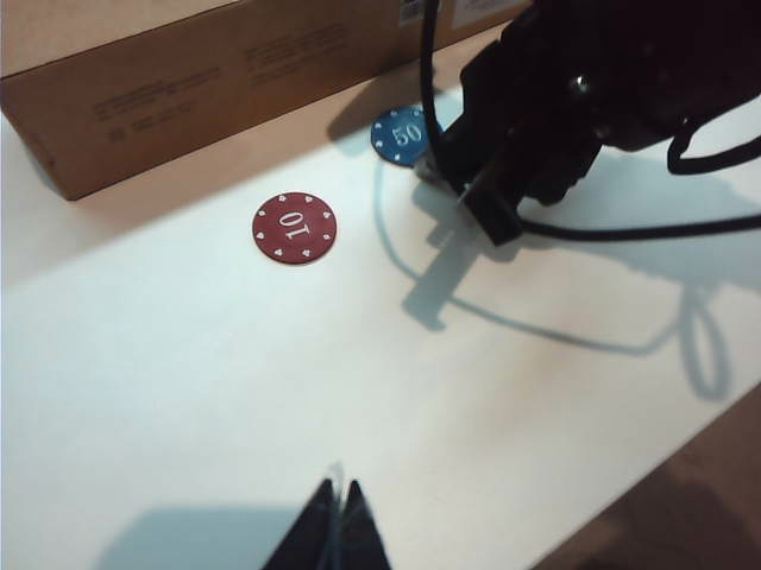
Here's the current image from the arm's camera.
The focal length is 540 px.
From the wrist camera, does the blue chip at column 397, row 131 show up left or right of the gripper?

right

In the gripper's frame, where vertically is the blue chip at column 397, row 131 compared with the gripper's line of pointing?

1.3 centimetres up

the 3d offset from hand to the box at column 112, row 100 in hand frame

10.8 centimetres left / 3.8 centimetres up / 16.9 centimetres forward

Please estimate the fingertips' distance from the red chip at column 294, row 226.

17.4 centimetres

How far must the jaws travel forward to reach the level of the blue chip at column 397, row 131?

22.3 centimetres

